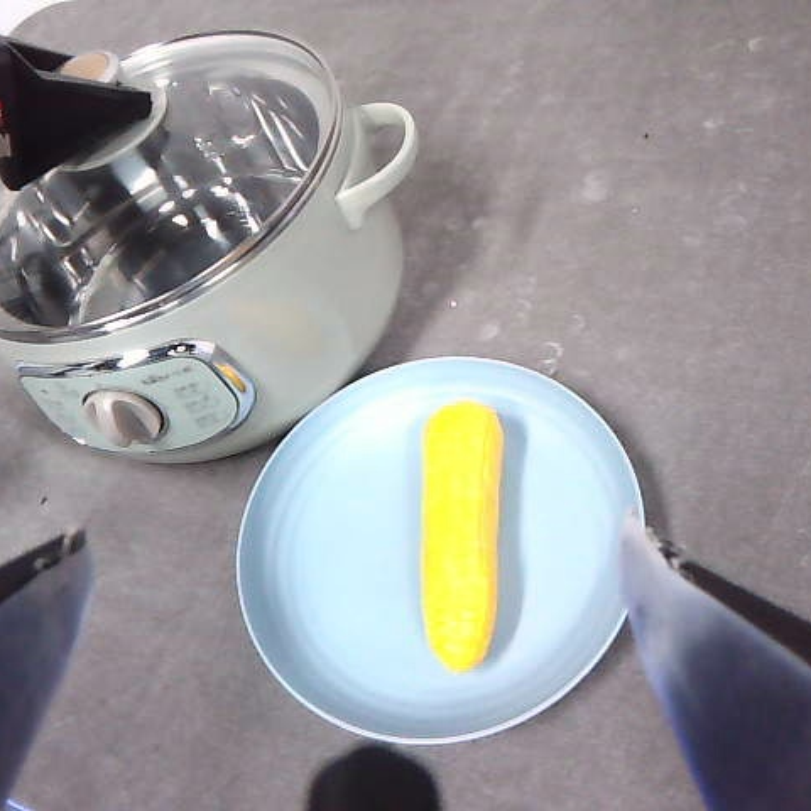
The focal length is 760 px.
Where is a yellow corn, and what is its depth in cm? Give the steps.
Location: (462, 435)
Edge pixels: (459, 671), (463, 403)
Apparent span = √((463 − 459)² + (671 − 403)²) = 268 px
Actual span ≈ 12.9 cm
Distance from the camera = focal length × actual span ÷ apparent span = 760 × 12.9 ÷ 268 = 36.6 cm
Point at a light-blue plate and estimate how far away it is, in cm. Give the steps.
Location: (326, 573)
Edge pixels: (404, 743), (467, 358)
Apparent span = √((467 − 404)² + (743 − 358)²) = 390 px
Actual span ≈ 19.9 cm
Distance from the camera = focal length × actual span ÷ apparent span = 760 × 19.9 ÷ 390 = 38.8 cm
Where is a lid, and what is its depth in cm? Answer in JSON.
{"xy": [80, 254], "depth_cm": 48.1}
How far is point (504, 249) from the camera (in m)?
0.496
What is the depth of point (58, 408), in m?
0.414
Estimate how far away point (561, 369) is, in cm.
42.9
